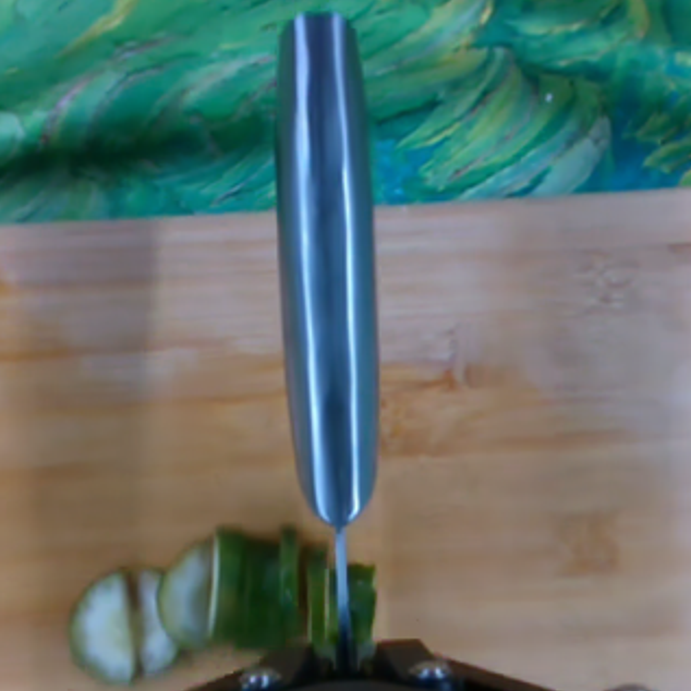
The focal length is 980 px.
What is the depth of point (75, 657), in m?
0.302
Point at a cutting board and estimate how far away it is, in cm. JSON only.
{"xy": [20, 415], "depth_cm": 30.3}
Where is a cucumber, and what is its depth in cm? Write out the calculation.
Pixel: (101, 622)
Edge pixels: (103, 578), (103, 679)
Span in the image = 679 - 578 = 101 px
Real span ~ 3.0 cm
Depth = focal length * real span / span in the image = 980 * 3.0 / 101 = 29.1 cm
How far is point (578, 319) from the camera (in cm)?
30.6
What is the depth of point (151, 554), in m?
0.305
